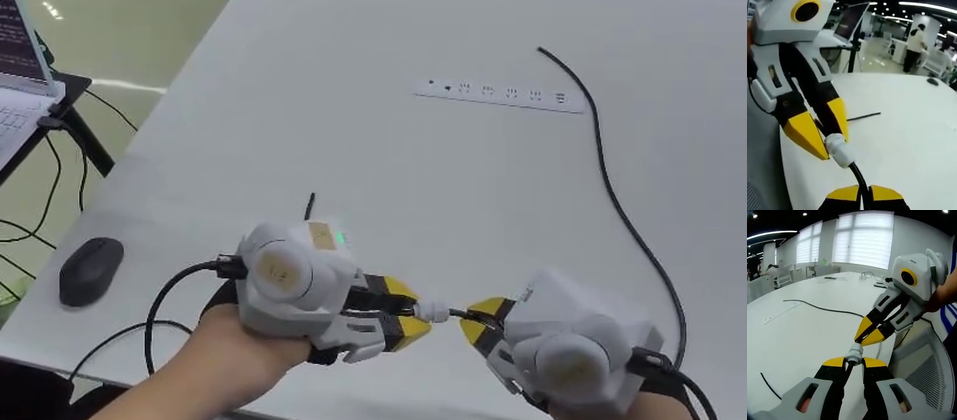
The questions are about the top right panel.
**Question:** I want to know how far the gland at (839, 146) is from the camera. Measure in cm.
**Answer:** About 11.9 centimeters

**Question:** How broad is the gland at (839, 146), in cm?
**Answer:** About 2.0 centimeters

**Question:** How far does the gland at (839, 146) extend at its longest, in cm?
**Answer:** About 3.3 centimeters

